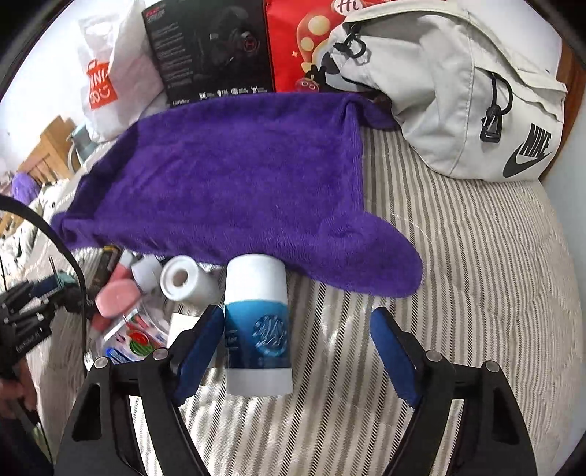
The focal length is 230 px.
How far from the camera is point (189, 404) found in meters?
0.108

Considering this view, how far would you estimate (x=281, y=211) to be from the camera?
17.1 centimetres

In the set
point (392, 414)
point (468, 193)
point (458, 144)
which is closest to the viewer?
point (392, 414)

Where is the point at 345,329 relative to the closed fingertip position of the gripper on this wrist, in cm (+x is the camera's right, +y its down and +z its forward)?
(2.9, 1.3, 0.0)

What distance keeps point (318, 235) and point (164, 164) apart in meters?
0.220

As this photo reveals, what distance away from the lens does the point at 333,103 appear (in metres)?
0.213

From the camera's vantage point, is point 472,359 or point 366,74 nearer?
point 472,359

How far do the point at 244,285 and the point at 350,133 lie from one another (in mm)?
154

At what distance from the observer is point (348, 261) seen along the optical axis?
0.118 metres

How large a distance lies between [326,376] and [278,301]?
0.055m

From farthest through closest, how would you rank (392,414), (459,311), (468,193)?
(468,193) > (459,311) > (392,414)

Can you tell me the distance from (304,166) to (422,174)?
12.0cm

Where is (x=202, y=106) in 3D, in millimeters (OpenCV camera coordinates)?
(-127, -192, 239)

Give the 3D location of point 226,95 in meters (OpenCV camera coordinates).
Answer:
(-0.118, -0.255, 0.297)

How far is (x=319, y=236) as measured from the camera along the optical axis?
0.120 meters

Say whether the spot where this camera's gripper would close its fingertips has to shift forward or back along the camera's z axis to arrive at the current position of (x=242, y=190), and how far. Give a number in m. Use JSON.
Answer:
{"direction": "forward", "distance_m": 0.058}

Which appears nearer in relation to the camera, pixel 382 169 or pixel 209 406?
pixel 209 406

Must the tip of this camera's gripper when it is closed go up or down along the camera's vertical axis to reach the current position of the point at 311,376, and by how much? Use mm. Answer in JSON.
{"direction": "down", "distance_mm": 38}

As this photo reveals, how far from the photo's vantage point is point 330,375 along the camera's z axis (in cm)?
11.6

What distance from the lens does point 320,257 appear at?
0.392 ft

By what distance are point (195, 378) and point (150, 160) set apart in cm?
27.8

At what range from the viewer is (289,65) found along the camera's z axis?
0.753 ft

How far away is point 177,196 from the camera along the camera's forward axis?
192 millimetres

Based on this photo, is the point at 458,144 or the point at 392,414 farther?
the point at 458,144

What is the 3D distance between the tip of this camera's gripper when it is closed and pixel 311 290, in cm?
2.0

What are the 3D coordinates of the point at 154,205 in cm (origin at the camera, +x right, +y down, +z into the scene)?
(-14.3, -4.3, 19.0)

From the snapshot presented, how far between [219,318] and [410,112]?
242 mm
